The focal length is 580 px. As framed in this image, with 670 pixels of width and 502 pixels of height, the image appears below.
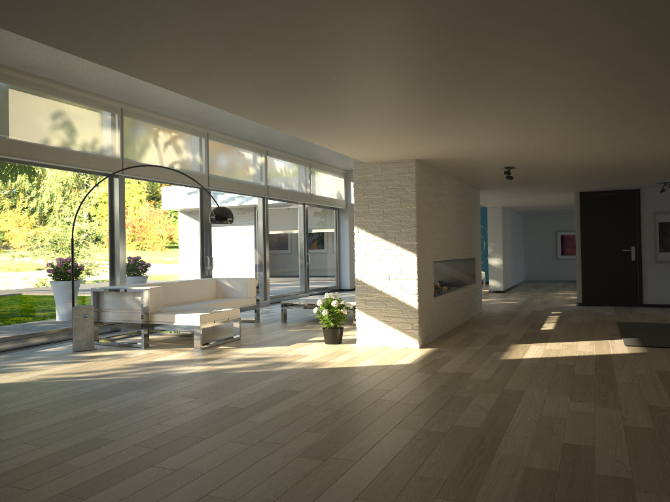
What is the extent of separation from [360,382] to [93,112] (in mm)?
5041

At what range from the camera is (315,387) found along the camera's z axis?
14.2 ft

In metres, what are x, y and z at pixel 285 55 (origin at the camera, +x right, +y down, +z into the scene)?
(-0.23, -0.89, 2.75)

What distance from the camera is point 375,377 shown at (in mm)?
4647

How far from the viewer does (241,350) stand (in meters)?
6.04

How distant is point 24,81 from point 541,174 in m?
6.24

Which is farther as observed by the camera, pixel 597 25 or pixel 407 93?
pixel 407 93

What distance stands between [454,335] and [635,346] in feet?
6.21

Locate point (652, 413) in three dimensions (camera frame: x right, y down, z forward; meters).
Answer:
(1.92, 1.03, 3.51)

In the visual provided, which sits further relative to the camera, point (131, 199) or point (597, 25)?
point (131, 199)

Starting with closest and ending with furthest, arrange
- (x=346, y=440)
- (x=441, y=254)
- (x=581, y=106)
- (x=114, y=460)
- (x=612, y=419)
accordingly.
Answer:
(x=114, y=460), (x=346, y=440), (x=612, y=419), (x=581, y=106), (x=441, y=254)

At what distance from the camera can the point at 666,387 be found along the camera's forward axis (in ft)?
13.6

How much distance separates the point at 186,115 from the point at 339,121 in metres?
4.97

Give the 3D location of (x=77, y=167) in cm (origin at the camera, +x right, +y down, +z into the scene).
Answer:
(-311, -92, 700)

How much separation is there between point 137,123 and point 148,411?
5.22 m

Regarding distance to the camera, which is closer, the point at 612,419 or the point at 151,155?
the point at 612,419

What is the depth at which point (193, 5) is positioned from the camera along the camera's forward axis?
2.18 m

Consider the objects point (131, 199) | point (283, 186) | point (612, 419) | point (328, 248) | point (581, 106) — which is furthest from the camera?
point (328, 248)

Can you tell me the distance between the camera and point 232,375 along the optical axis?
482 centimetres

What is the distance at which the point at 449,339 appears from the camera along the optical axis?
6.52m

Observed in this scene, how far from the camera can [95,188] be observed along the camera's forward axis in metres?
7.47

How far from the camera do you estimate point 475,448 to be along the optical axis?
2951 mm

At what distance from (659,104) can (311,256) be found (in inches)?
390
